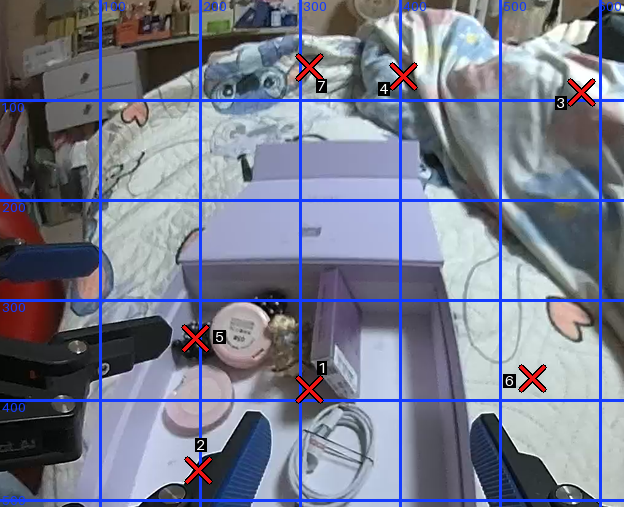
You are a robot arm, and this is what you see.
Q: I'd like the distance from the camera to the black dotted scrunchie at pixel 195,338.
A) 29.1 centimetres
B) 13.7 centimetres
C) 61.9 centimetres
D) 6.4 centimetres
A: A) 29.1 centimetres
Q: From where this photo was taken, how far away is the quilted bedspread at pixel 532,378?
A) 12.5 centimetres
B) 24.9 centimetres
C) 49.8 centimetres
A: B) 24.9 centimetres
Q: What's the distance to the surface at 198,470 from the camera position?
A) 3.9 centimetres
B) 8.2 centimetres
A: B) 8.2 centimetres
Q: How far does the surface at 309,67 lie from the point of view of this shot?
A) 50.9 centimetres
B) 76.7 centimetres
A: B) 76.7 centimetres
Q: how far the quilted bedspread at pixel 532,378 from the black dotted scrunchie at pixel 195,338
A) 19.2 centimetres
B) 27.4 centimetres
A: B) 27.4 centimetres
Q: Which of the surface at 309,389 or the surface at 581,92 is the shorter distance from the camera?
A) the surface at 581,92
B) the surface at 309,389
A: B) the surface at 309,389
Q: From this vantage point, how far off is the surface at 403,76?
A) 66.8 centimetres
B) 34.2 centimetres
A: A) 66.8 centimetres
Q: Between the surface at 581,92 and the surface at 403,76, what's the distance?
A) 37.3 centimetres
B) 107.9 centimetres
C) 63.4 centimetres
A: A) 37.3 centimetres
